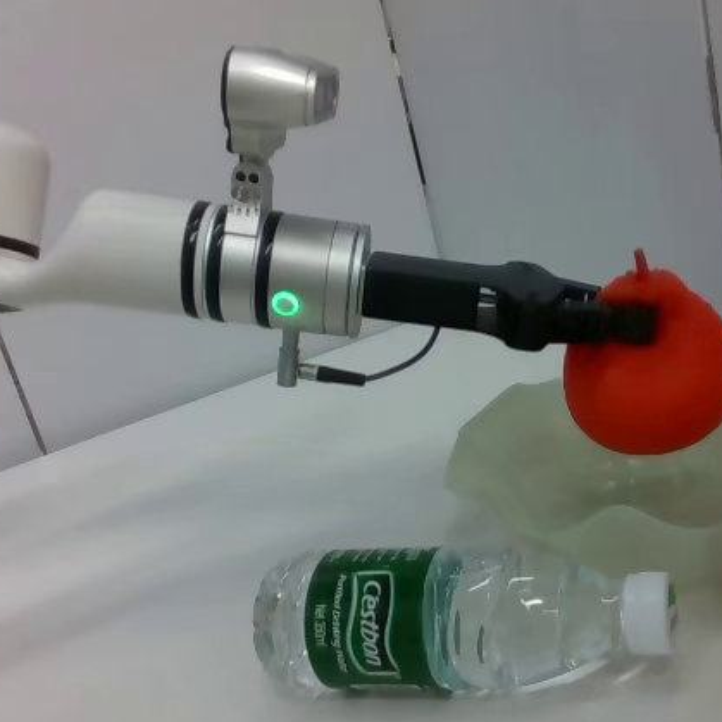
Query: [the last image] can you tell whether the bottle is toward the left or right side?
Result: Right
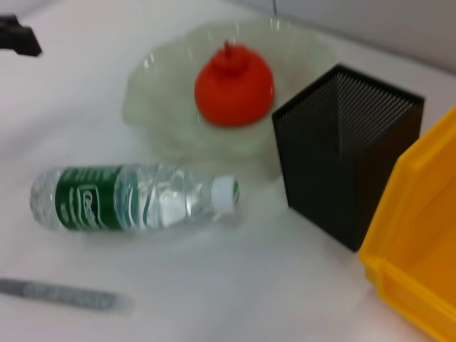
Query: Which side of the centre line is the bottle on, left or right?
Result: Left
